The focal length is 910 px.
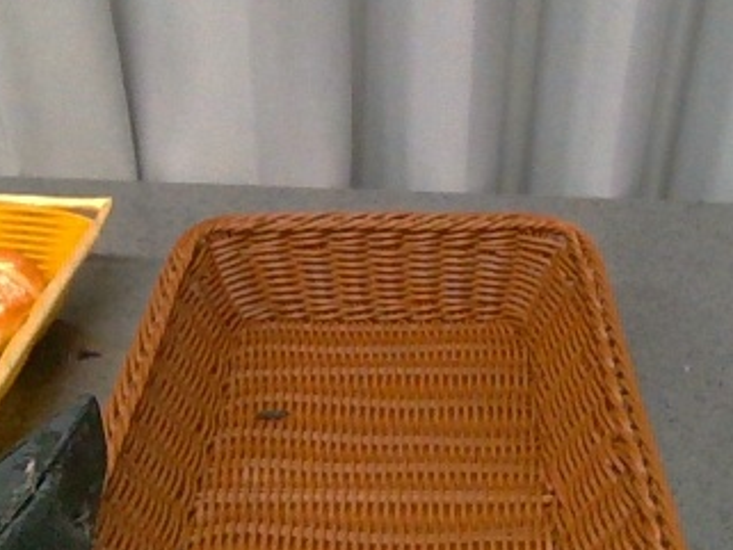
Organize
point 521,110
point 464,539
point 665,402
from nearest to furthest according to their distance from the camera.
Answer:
point 464,539
point 665,402
point 521,110

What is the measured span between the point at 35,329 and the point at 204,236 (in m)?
0.11

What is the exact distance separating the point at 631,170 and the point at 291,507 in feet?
1.35

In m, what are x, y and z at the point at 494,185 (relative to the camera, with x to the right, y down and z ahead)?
(0.104, -0.073, 0.736)

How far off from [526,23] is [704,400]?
1.038 ft

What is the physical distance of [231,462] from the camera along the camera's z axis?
460 mm

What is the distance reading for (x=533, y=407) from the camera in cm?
48.8

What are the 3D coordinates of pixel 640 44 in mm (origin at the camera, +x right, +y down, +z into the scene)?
(198, -167, 643)

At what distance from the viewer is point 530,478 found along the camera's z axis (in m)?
0.45

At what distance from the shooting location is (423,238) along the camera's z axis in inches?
21.39

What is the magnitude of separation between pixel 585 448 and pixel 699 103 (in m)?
0.39

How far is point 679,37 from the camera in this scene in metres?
0.67

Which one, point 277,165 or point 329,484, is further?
point 277,165

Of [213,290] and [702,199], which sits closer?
[213,290]

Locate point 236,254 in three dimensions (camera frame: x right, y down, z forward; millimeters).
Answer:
(-77, -13, 547)

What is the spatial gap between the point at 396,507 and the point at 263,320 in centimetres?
16.5

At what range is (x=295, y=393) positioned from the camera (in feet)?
1.65

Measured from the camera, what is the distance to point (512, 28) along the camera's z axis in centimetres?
67.2

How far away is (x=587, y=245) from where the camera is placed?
516 mm

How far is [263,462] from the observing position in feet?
1.51

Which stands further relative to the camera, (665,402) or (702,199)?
(702,199)

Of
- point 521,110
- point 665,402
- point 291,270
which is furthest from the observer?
point 521,110

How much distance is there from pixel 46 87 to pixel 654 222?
472 mm
